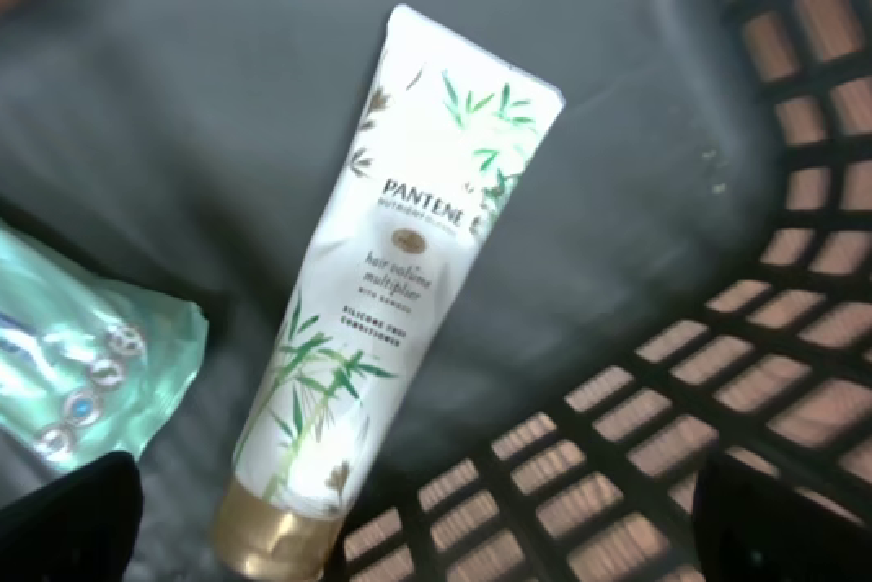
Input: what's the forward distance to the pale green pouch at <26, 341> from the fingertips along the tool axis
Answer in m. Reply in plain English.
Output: Looking down the gripper's axis, the fingertips are behind the pale green pouch at <26, 341> by 0.086 m.
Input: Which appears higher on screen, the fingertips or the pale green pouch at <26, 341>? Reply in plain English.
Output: In the camera image, the pale green pouch at <26, 341> appears higher than the fingertips.
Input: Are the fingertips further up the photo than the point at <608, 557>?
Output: Yes.
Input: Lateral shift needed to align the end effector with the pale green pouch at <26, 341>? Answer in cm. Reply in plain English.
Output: The TCP must translate sideways to align with the pale green pouch at <26, 341>, by 13.2 cm left.
